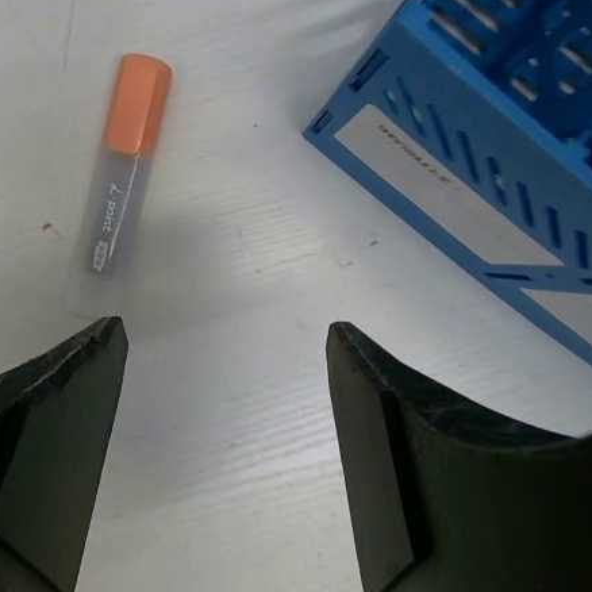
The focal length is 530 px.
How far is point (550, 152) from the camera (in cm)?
12.6
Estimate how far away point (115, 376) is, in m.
0.14
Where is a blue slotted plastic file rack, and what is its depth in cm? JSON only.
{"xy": [510, 112], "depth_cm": 12.5}
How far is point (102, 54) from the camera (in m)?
0.24
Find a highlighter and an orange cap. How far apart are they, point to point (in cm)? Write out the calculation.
Highlighter: pixel (125, 158), depth ≈ 23.9 cm
Orange cap: pixel (142, 79), depth ≈ 23.0 cm
Gap in the image plane ≈ 3.4 cm
Depth gap = 23.9 - 23.0 = 0.9 cm
Total distance = √(gap in the image plane² + depth gap²) = √(3.4² + 0.9²) = 3.5 cm
